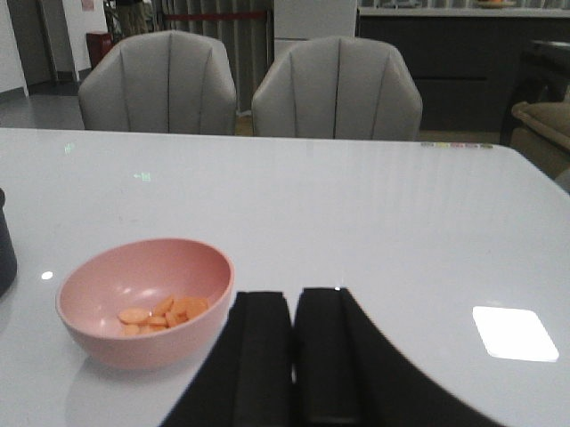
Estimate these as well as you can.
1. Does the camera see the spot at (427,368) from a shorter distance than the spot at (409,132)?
Yes.
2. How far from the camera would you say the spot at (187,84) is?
It's 1.343 m away.
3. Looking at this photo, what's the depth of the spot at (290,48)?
1.279 m.
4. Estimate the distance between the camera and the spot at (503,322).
About 0.399 m from the camera.
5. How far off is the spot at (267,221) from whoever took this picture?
Estimated at 0.578 m.
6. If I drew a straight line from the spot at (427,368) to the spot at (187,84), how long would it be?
I get 1.184 m.
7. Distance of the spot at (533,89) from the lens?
1.798 m from the camera.
